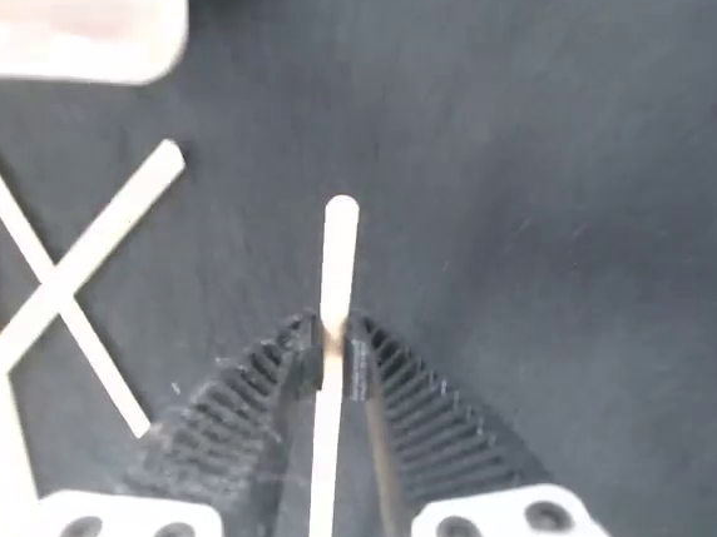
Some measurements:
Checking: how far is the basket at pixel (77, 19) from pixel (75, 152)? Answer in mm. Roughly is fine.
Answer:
40
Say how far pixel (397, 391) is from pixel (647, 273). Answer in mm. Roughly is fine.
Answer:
114
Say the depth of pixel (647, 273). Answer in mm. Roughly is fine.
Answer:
181
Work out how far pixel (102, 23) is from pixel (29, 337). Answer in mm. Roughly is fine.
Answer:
105
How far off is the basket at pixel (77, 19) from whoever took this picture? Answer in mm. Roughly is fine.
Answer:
171
